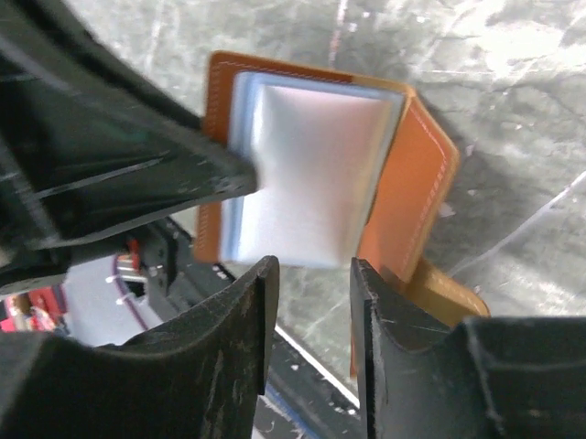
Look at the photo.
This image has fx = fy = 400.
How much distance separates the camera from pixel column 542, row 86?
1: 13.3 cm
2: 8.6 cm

1

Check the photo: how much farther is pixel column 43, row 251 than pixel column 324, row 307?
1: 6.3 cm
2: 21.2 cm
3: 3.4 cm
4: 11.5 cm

4

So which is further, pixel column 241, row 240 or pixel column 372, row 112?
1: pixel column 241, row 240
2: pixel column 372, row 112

1

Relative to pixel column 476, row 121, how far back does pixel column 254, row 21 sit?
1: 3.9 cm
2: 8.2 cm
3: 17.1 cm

2

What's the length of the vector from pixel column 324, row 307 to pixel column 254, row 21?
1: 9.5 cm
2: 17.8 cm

2

